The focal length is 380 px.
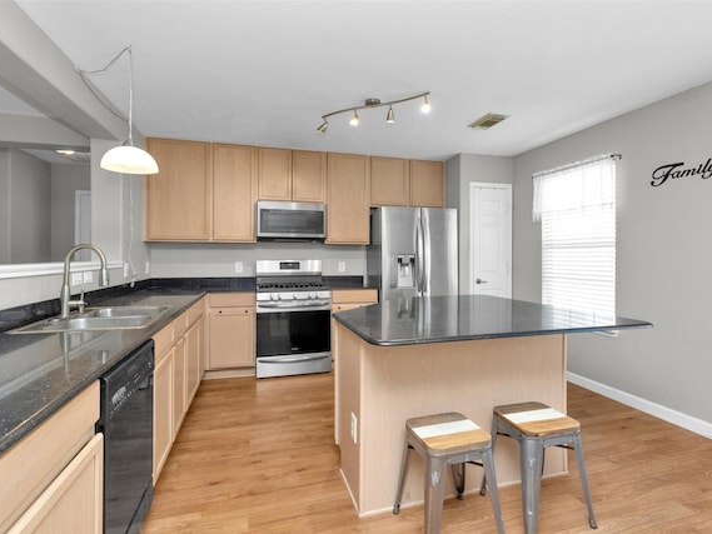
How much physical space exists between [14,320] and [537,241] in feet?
14.0

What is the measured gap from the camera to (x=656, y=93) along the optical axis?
8.85ft

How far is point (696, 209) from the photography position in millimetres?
2564

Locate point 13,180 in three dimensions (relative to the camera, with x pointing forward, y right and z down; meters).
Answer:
(4.20, -3.68, -0.93)

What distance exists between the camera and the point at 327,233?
14.1 ft

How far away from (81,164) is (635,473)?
6162 millimetres

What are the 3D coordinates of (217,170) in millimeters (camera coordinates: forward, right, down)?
(4006, -1451, -1012)

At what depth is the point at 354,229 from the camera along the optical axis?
4.37 m

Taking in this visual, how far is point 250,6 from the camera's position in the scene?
1.86m

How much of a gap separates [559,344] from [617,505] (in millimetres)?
799

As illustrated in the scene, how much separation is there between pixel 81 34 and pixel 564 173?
3.92 meters

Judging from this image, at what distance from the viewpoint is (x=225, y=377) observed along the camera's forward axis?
155 inches

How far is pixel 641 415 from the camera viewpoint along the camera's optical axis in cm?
282

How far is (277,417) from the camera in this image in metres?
2.90

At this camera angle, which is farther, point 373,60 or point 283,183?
point 283,183

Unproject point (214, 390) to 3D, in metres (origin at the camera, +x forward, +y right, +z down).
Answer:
(3.53, -1.30, 1.15)

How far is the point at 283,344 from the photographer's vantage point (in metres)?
3.87

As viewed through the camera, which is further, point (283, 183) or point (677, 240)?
point (283, 183)

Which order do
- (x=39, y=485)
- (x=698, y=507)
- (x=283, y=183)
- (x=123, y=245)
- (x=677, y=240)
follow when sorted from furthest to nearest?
(x=283, y=183) → (x=123, y=245) → (x=677, y=240) → (x=698, y=507) → (x=39, y=485)

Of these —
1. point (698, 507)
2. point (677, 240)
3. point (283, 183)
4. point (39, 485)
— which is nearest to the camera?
point (39, 485)

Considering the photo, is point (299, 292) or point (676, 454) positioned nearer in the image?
point (676, 454)

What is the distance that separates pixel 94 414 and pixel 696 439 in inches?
135

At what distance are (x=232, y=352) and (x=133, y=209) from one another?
5.33 feet
